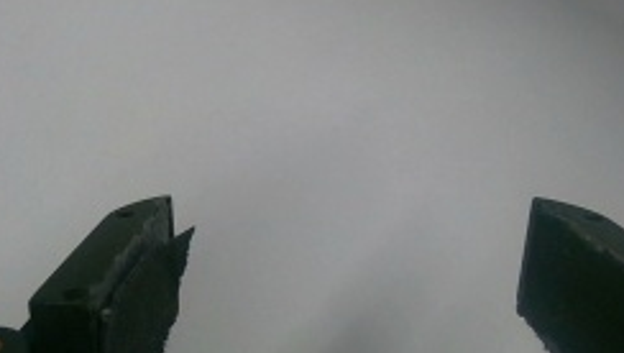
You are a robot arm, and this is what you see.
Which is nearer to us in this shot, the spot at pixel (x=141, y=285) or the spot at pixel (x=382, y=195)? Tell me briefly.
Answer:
The spot at pixel (x=141, y=285), by the look of it.
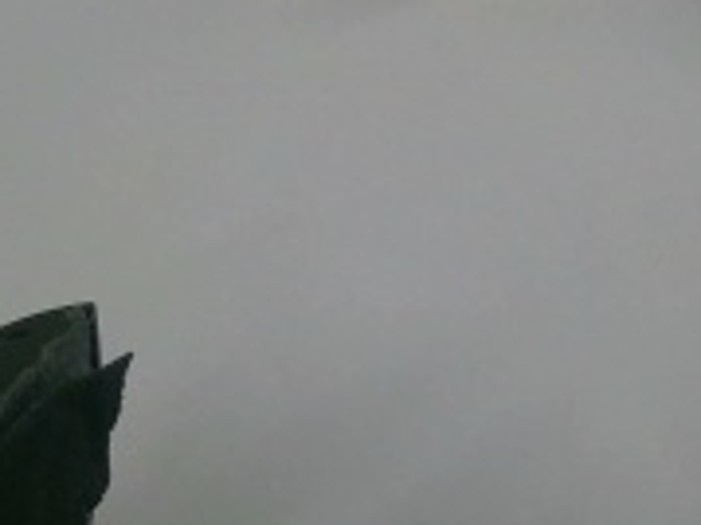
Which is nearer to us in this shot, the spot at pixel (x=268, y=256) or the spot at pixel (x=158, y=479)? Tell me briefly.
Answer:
The spot at pixel (x=158, y=479), by the look of it.
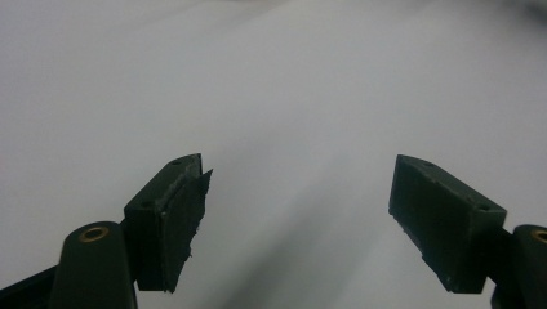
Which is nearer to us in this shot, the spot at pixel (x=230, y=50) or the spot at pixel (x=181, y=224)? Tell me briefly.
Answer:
The spot at pixel (x=181, y=224), by the look of it.
